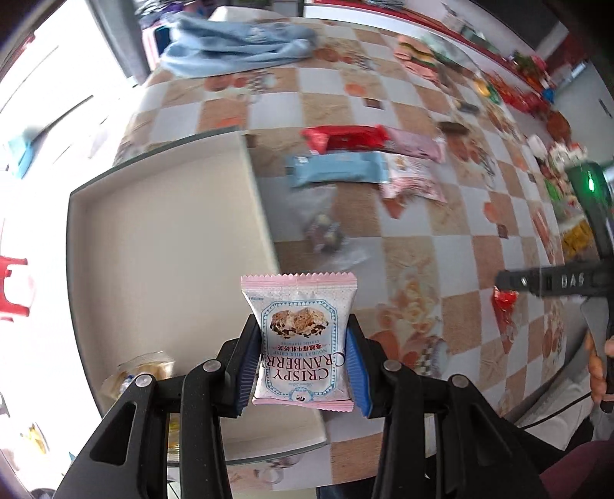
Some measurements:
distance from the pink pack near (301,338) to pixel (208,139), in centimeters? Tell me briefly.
Between the pink pack near (301,338) and pixel (208,139), the distance is 23.8 centimeters.
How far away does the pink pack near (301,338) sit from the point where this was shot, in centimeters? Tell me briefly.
The pink pack near (301,338) lies at roughly 10.4 centimeters from the camera.
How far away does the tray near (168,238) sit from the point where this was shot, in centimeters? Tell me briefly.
Looking through the camera, the tray near (168,238) is about 20.8 centimeters away.
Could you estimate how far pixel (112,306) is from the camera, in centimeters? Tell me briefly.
The range from the camera to pixel (112,306) is 18.7 centimeters.
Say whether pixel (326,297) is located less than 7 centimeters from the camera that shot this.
no
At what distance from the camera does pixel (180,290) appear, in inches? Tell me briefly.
In this image, the depth of pixel (180,290) is roughly 7.9 inches.
